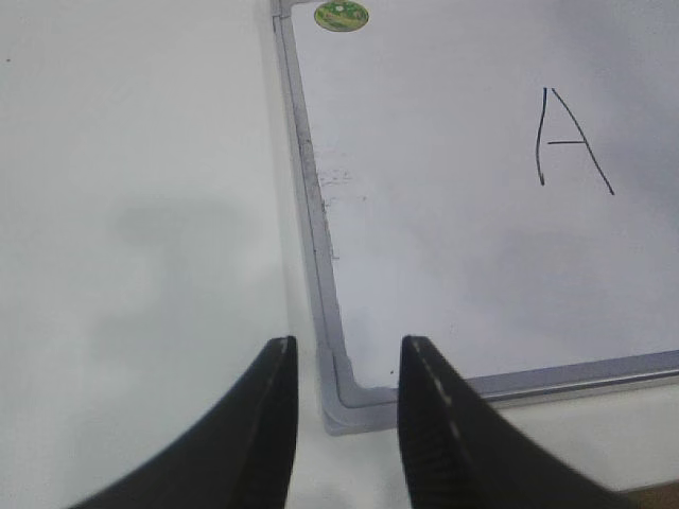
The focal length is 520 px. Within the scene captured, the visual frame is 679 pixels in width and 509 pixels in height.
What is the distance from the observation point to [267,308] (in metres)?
0.346

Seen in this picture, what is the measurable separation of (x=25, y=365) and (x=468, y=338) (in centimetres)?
27.4

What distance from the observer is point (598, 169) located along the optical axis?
41.9cm

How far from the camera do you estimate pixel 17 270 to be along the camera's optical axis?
35.9 cm

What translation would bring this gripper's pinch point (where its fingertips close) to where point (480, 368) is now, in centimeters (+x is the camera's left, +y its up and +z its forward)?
(-8.4, -4.6, 20.3)

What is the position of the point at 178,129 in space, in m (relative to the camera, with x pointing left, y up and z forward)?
(0.136, 0.090, 0.442)

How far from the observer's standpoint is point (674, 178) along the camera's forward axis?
414 millimetres

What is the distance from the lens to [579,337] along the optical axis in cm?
33.5

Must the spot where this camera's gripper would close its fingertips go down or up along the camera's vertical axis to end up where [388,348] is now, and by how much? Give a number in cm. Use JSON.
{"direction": "down", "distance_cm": 3.5}

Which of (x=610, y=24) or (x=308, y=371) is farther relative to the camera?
(x=610, y=24)

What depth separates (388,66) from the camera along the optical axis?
490 millimetres

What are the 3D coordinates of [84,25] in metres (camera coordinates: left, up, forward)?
(0.253, 0.210, 0.523)

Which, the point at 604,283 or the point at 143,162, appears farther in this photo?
the point at 143,162

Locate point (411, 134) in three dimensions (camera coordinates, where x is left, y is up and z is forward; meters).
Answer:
(-0.060, 0.086, 0.438)

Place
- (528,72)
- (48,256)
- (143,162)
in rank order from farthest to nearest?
(528,72) → (143,162) → (48,256)

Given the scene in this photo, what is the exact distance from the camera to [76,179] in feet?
1.338

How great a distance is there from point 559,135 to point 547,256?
4.97 inches

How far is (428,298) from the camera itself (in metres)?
0.350

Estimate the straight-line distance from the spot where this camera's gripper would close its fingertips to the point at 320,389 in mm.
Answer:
200

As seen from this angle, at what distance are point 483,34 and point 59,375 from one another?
467 mm

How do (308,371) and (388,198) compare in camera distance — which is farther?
(388,198)

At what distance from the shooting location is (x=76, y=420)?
0.303 m

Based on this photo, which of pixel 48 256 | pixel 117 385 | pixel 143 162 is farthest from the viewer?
pixel 143 162

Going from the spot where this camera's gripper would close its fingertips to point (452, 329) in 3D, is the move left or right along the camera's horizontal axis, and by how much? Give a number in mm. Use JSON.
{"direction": "right", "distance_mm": 70}

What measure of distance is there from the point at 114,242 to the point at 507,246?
11.08 inches

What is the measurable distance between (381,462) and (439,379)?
0.722 feet

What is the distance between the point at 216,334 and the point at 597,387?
0.237 m
